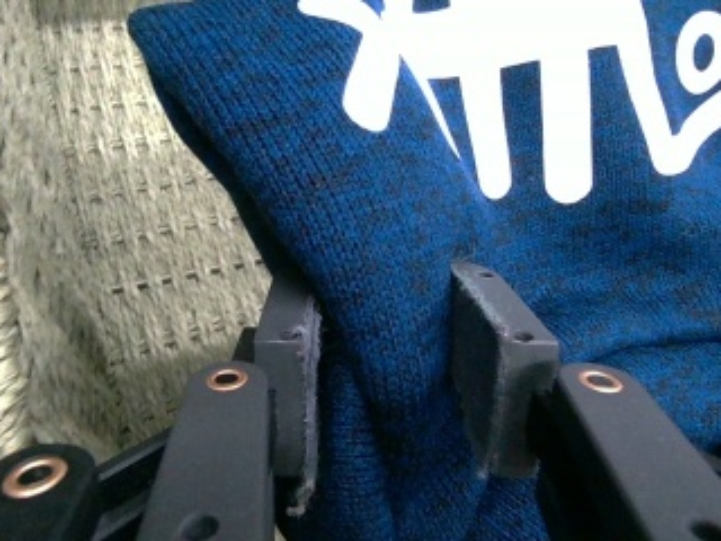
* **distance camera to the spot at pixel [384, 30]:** 9.5 centimeters
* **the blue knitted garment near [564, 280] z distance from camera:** 13.3 centimeters
